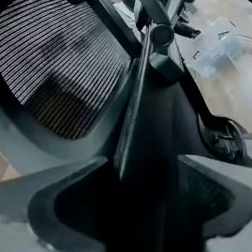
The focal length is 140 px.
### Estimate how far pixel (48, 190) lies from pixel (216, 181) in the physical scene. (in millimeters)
72 mm

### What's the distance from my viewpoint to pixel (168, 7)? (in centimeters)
20.3 cm

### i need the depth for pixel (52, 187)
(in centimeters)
5.7 cm

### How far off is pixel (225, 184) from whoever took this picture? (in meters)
0.056 m

